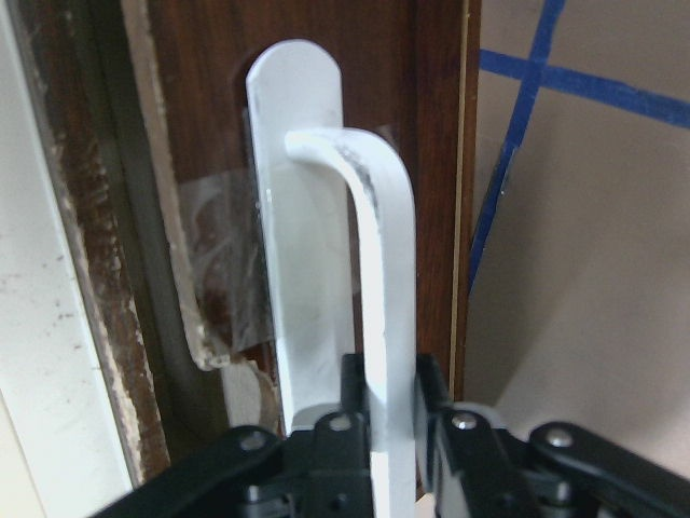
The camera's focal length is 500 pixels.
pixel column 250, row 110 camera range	4.7 inches
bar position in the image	column 383, row 281
